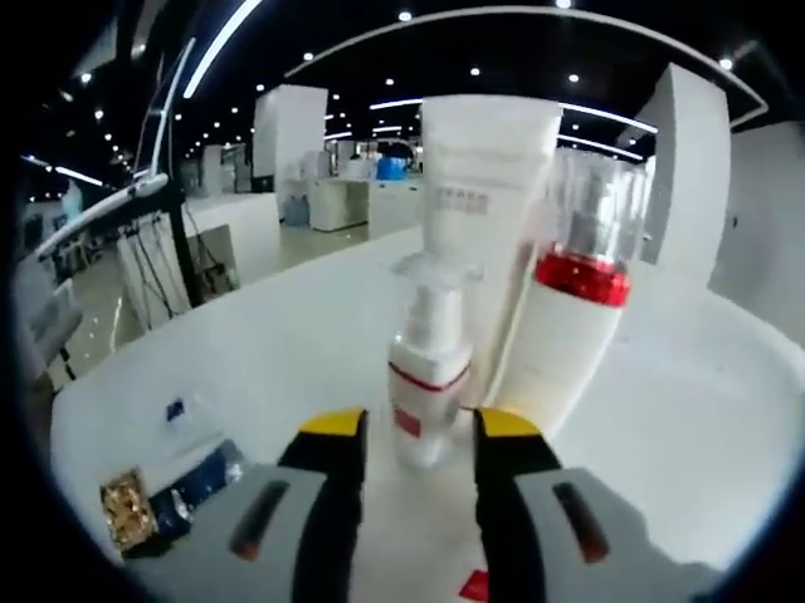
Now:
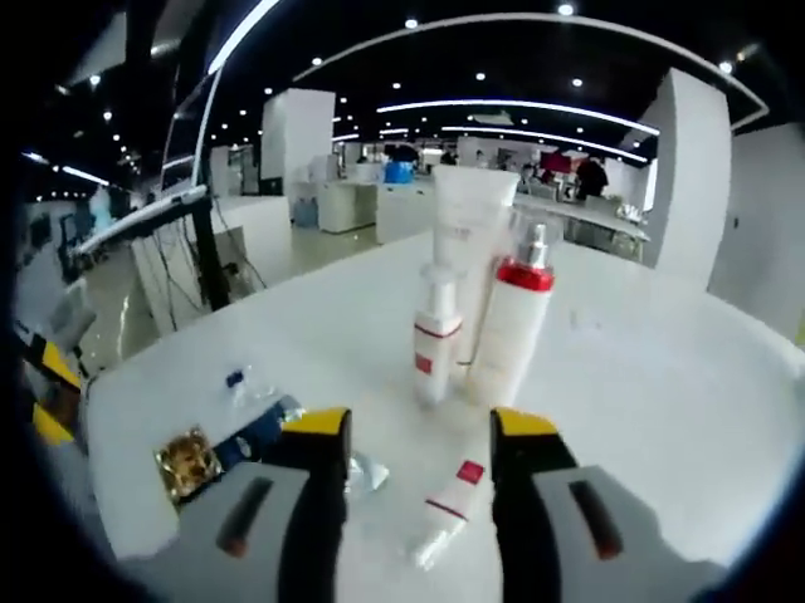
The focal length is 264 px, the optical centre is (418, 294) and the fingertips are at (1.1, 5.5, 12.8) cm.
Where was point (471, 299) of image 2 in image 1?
[490, 312]
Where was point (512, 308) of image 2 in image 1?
[564, 332]
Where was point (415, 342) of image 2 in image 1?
[391, 390]
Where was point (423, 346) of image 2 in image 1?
[404, 397]
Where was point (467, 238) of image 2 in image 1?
[483, 208]
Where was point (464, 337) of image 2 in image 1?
[477, 376]
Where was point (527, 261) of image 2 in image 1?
[587, 249]
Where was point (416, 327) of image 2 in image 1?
[393, 368]
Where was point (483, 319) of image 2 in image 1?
[507, 348]
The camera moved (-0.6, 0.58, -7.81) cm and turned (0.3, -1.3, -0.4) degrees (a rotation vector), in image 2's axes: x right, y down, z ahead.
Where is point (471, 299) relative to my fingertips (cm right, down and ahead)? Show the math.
Same point in image 1: (490, 312)
Lens distortion: small
Without the rotation = (490, 312) rotated by (-0.3, 1.3, 0.4) degrees = (496, 314)
Shift in x = 496 − 471 = 25 px
Pixels from centre = 496 − 418 = 78 px
Depth = (focal length × move right − pixels from centre × move ahead) ÷ shift = (264 × (-0.6) − 78 × (-7.81)) ÷ 25 = (-158.4 − (-609.18)) ÷ 25 = 450.78 ÷ 25 = 18.0 cm
Right of the camera = (x − centre x) × depth ÷ focal length = (471 − 418) × 18.0 ÷ 264 = 3.6 cm
Down from the camera = (y − centre y) × depth ÷ focal length = (299 − 294) × 18.0 ÷ 264 = 0.3 cm
From the fingertips = (right, down, depth) − fingertips = (3.6, 0.3, 18.0) − (1.1, 5.5, 12.8) = (2.5, -5.2, 5.2) cm
Would the fingertips close on that exact spot? no
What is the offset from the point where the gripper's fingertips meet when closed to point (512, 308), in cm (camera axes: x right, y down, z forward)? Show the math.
Same point in image 1: (564, 332)
Lens distortion: too large to triangulate
Depth ≈ 16.1 cm
Right of the camera ≈ 6.0 cm
Down from the camera ≈ 0.9 cm
From the fingertips = (right, down, depth) − fingertips = (6.0, 0.9, 16.1) − (1.1, 5.5, 12.8) = (4.9, -4.6, 3.3) cm
Would the fingertips close on that exact spot? no
